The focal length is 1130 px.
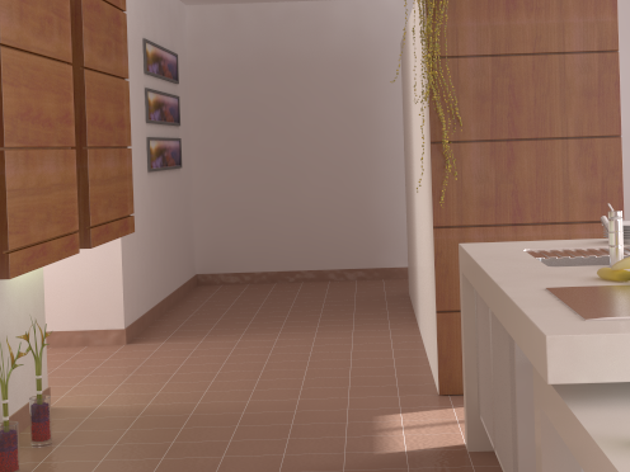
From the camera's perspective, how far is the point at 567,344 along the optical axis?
7.53ft

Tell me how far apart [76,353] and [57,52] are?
296cm

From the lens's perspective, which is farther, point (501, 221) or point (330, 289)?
point (330, 289)

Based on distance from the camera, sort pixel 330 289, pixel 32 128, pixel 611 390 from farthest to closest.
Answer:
pixel 330 289 → pixel 32 128 → pixel 611 390

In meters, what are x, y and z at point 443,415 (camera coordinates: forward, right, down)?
(4.99, 0.57, 0.79)

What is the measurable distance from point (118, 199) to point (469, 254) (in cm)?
204

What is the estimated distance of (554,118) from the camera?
5.24 meters

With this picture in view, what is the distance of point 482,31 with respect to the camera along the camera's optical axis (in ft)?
17.1

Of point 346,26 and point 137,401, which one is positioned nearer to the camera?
point 137,401

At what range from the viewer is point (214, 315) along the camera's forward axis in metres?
8.27

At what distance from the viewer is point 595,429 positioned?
2147mm

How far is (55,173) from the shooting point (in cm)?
430

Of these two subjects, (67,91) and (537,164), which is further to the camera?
(537,164)

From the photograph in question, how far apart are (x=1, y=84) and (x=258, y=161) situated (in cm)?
637

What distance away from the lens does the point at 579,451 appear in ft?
7.30

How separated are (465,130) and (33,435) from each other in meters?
2.34

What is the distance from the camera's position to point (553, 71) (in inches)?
206

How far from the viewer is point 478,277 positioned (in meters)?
3.68

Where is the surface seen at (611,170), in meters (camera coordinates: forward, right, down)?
(5.25, 1.40, -0.31)

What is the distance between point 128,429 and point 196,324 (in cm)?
291

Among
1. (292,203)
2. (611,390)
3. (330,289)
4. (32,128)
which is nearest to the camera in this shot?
(611,390)

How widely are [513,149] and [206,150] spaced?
5.17 metres

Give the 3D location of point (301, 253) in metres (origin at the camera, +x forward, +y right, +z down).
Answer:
(10.09, -0.12, 0.15)
